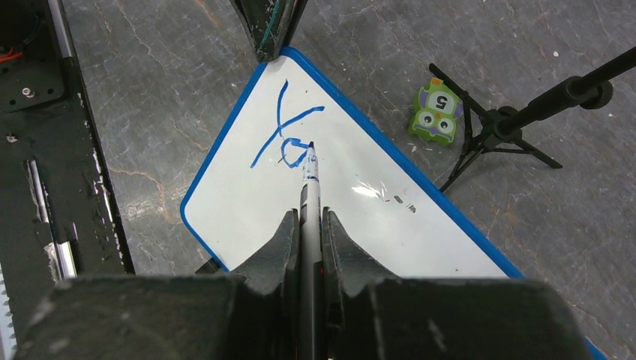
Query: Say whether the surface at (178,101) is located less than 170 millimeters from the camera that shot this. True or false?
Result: false
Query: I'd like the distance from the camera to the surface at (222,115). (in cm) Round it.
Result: ~37 centimeters
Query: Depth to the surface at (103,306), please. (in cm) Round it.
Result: ~3 centimeters
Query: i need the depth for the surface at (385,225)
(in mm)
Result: ~220 millimeters
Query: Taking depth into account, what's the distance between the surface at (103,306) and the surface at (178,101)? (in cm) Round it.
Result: ~38 centimeters
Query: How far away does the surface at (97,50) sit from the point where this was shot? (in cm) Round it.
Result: ~38 centimeters
